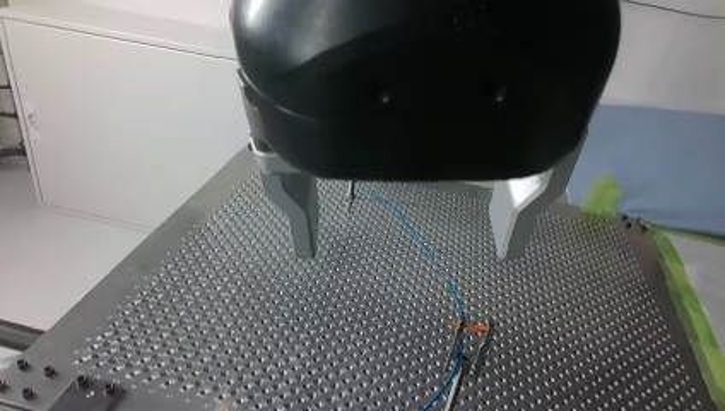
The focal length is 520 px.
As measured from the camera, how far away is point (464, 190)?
1048mm

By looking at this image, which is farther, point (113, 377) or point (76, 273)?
point (76, 273)

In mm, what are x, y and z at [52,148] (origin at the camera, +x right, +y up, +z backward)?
(-1104, 257, -1821)

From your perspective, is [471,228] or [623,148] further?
[623,148]

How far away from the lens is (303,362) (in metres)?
0.604

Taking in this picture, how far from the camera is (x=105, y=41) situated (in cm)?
157.8

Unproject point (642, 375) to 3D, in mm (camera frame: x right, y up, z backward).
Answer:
(347, -195, -662)

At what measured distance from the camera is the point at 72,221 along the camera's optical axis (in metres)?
1.941

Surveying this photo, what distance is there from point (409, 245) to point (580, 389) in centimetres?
33.1

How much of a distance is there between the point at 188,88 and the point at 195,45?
5.13 inches

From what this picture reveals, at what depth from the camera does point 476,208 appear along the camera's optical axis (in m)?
0.991

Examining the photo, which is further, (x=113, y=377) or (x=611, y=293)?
(x=611, y=293)

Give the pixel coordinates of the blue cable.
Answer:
(426, 252)

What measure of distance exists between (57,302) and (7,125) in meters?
0.953

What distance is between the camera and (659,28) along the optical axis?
53.30 inches

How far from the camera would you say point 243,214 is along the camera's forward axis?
85.7cm

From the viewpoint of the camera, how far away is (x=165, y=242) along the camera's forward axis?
0.763 metres

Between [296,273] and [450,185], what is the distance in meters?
0.441
